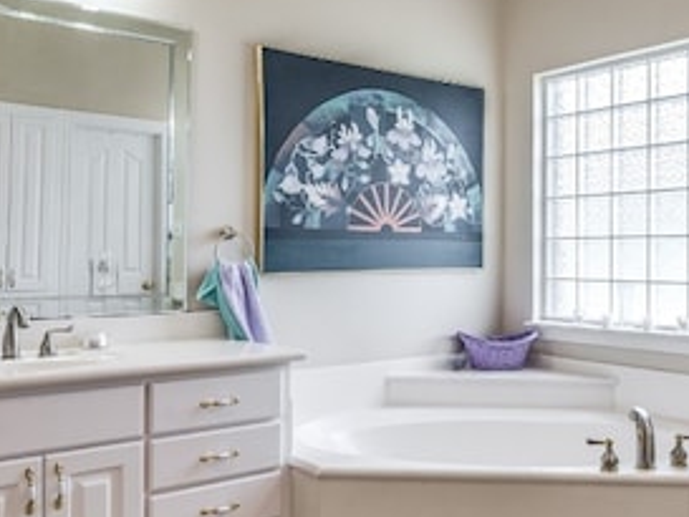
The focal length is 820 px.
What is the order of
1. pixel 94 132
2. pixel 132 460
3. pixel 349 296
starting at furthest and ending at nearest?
pixel 349 296 > pixel 94 132 > pixel 132 460

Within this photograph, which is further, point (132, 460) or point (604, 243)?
point (604, 243)

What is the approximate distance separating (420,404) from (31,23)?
2.07 m

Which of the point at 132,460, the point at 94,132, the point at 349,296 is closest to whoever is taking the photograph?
the point at 132,460

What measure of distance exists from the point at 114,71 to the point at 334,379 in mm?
1457

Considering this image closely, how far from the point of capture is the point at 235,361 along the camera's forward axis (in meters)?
2.61

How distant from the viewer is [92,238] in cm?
293

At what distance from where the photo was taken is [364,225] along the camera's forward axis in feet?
11.6

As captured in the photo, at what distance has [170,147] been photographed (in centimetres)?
307

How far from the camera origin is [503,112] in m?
3.99

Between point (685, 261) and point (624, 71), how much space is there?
91 centimetres

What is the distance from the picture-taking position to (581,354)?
3619mm

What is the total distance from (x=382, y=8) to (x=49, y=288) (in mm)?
1811

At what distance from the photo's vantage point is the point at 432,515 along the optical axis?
254 cm

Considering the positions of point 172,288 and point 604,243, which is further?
point 604,243

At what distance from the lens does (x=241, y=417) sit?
266 cm

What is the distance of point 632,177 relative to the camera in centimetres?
353

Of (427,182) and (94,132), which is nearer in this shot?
(94,132)

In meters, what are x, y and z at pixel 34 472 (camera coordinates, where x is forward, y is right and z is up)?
(2.31, -0.81, -0.57)

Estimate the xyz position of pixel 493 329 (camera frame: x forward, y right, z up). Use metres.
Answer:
(3.97, 0.75, -0.35)

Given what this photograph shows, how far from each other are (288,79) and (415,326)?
1220 mm

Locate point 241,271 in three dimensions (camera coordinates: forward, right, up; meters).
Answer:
(3.13, -0.37, -0.05)

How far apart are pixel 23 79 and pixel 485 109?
2043mm
